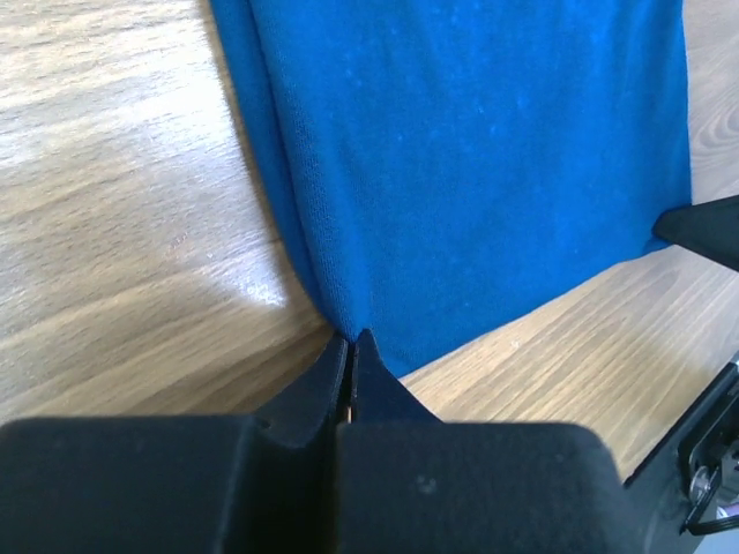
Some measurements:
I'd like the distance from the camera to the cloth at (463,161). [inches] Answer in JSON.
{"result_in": 6.7}

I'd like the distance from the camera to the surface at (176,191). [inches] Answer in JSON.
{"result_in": 4.7}

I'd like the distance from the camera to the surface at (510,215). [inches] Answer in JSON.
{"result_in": 7.4}

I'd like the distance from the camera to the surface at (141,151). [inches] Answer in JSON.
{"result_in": 4.5}

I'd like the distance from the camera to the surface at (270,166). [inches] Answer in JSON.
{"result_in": 5.1}

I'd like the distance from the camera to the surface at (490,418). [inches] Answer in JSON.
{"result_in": 8.1}

